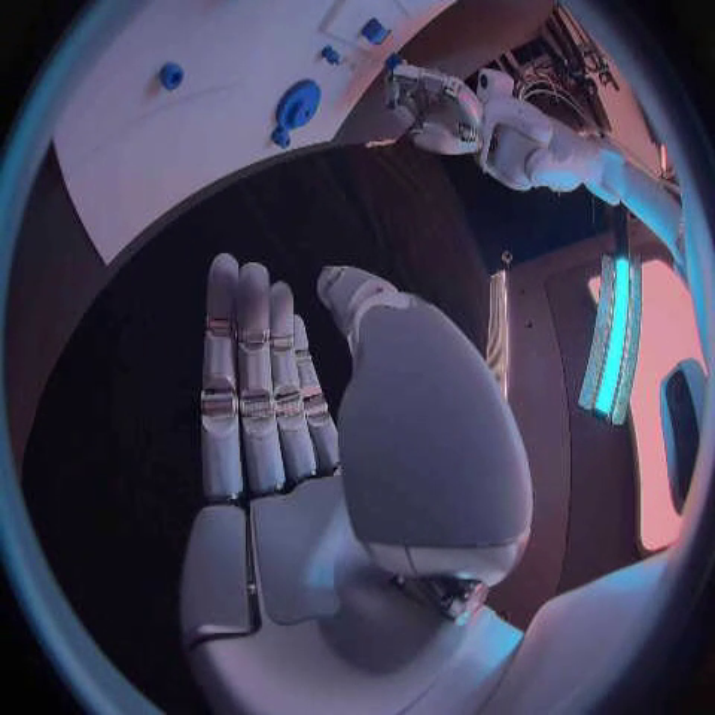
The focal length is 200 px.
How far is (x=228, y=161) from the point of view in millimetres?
171

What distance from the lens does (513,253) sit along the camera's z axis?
1.890 m

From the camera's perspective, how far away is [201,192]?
0.174 m
